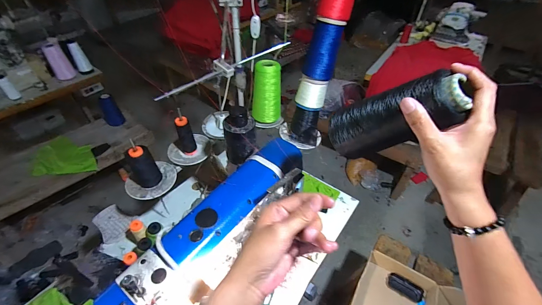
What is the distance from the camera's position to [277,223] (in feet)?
0.862

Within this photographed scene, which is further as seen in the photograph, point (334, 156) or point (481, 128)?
point (334, 156)

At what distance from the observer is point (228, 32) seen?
726 mm

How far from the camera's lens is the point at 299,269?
0.722 metres

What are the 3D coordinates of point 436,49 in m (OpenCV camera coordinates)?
(0.981, -0.611, 1.544)

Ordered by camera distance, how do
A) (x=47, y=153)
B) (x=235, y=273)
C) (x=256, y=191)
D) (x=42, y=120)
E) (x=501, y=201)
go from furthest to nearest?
(x=42, y=120), (x=501, y=201), (x=47, y=153), (x=256, y=191), (x=235, y=273)

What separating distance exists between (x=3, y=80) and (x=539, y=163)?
261.8cm

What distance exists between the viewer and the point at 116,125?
5.147 feet

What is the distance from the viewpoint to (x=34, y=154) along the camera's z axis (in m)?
1.395

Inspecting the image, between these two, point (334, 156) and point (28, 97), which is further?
point (334, 156)

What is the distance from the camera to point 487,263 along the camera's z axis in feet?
0.896

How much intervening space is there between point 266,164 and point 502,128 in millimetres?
1610

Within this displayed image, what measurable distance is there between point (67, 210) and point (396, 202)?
2172 mm

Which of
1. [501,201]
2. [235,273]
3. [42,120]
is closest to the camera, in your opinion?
[235,273]

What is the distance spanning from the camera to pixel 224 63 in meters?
0.467

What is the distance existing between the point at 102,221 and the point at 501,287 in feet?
3.118

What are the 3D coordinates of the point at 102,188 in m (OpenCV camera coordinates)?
(-1.168, 0.253, 1.784)

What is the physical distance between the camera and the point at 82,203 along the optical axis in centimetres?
176.4

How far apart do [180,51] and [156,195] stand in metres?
1.908

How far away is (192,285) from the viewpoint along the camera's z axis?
0.384 meters

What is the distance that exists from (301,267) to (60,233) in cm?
144.9

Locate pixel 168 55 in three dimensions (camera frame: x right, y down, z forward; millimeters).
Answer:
(-907, -849, 2294)

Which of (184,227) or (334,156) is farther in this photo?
(334,156)
